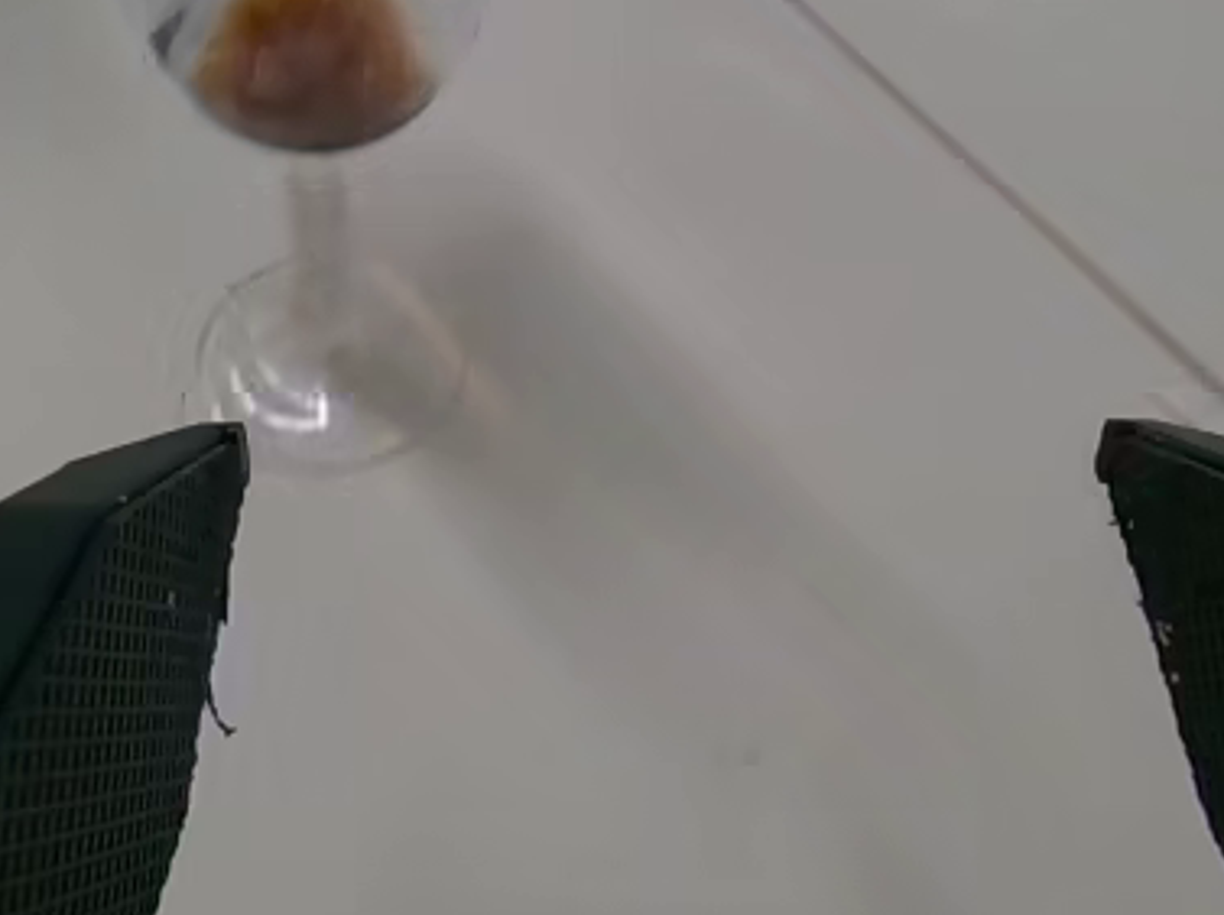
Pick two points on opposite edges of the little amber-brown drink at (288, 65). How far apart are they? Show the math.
Actual span ≈ 4.0 cm
Endpoints: (205, 107), (400, 10)
Span in the image = √((400 - 205)² + (107 - 10)²) = 218 px
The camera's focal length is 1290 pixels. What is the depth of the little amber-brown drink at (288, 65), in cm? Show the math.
Distance from the camera = focal length × actual span / span in the image = 1290 × 4.0 / 218 = 23.7 cm
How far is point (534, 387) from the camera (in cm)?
33.0
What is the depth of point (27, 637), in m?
0.07
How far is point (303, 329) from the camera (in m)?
0.33
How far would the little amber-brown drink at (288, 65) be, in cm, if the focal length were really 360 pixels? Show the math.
Distance from the camera = focal length × actual span / span in the image = 360 × 4.0 / 218 = 6.6 cm
